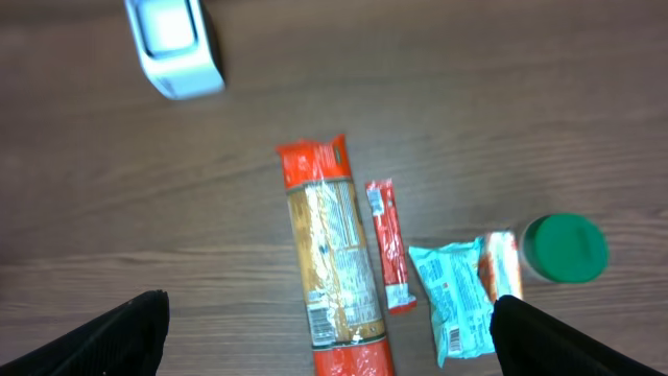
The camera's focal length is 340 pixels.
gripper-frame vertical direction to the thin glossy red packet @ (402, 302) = down
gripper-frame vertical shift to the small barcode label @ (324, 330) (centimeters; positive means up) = -22.5
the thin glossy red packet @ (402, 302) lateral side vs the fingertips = right
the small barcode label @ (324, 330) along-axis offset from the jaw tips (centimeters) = 19.8
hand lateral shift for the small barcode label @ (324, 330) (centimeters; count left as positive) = 0.9
